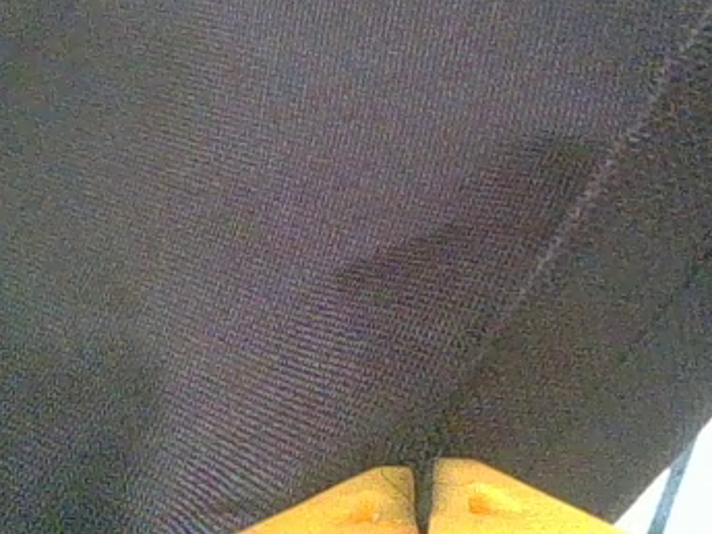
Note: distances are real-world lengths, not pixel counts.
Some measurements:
### How far do you reckon the spot at <580, 30> is from the spot at <394, 228>?
About 4.5 cm.

### How far do you reckon the spot at <503, 414> is from the spot at <644, 365>?
About 1.9 cm.

### How far do you reckon the spot at <116, 450> is from the spot at <485, 19>?
About 9.7 cm.

### Of the two, the spot at <644, 365> and the spot at <394, 228>, which is closest to the camera?
The spot at <644, 365>, by the look of it.

### 20 cm — is the spot at <485, 19> closer than that to the camera? Yes or no?
yes

### Find the distance between the spot at <172, 398> and the camera.
Estimated at 14.2 cm.

### Could you figure out which of the spot at <503, 414> and the spot at <116, 450> is farther away?
The spot at <116, 450> sits farther back.

### Are the camera and the spot at <580, 30> separated by more than 30 cm? Yes or no?
no

